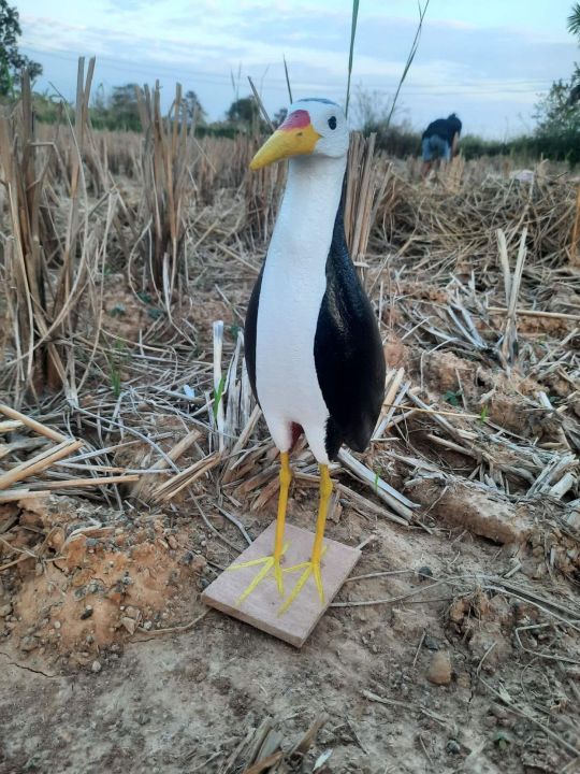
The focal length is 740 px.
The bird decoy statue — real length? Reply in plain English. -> Roughly 297 millimetres.
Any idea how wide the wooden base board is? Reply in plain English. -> The wooden base board: about 80 millimetres.
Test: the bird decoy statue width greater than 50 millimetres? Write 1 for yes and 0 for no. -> 1
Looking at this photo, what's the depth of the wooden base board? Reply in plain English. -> The camera is 501 millimetres from the wooden base board.
